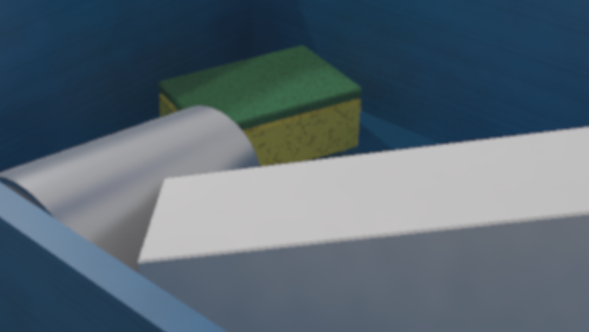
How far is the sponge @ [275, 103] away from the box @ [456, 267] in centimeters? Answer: About 21.4 cm.
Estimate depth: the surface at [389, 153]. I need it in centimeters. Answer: I'd estimate 39.9 cm.
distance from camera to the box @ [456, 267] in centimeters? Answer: 32.2 cm or so.
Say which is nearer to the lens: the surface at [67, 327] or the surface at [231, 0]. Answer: That would be the surface at [67, 327].
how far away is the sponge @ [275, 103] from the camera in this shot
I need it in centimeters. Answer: The sponge @ [275, 103] sits about 51.8 cm away.
